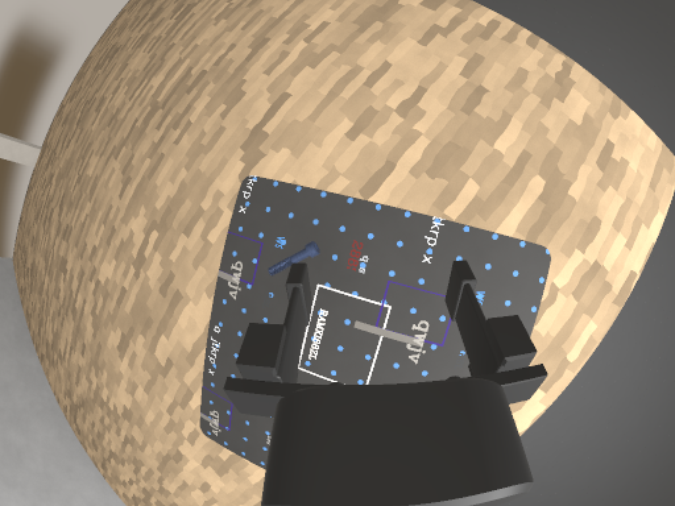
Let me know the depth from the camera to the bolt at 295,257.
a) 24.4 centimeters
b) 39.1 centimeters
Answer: a
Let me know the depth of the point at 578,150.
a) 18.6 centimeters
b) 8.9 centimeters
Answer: a
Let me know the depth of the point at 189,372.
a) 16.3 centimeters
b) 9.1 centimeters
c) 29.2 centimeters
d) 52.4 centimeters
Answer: c
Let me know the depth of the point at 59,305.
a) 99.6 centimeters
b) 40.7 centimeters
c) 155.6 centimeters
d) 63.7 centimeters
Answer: b
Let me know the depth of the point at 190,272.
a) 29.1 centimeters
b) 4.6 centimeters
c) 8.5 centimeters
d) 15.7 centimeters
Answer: a
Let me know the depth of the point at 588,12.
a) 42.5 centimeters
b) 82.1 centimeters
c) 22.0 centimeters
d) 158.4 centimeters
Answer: b
